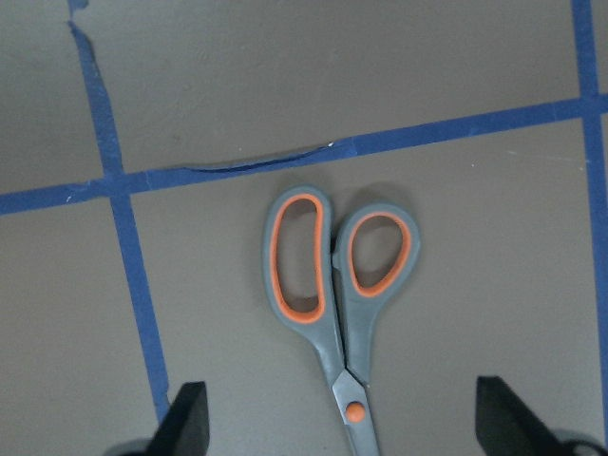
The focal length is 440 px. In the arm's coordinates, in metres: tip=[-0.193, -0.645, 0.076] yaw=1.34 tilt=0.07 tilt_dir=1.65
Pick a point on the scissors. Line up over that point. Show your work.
Scissors: at (345, 370)
Going straight down, the gripper lands at: (322, 336)
Error right in the image ≈ 0.011 m
Error up in the image ≈ -0.019 m
Image right, in the arm's axes = (cos(yaw), sin(yaw)) = (cos(1.34), sin(1.34)) = (0.229, 0.973)
Image up, in the arm's axes = (-sin(yaw), cos(yaw)) = (-0.973, 0.229)
Move = error right × image right + error up × image up = 0.011 × (0.229, 0.973) + (-0.019) × (-0.973, 0.229) = (0.021, 0.006) m
Target = tip + move = (-0.193, -0.645) + (0.021, 0.006) = (-0.172, -0.639) m
Length of the move = √(0.021² + 0.006²) = 0.022 m
Already lined up (within 0.02 m)? 0.022 ≥ 0.02, so no
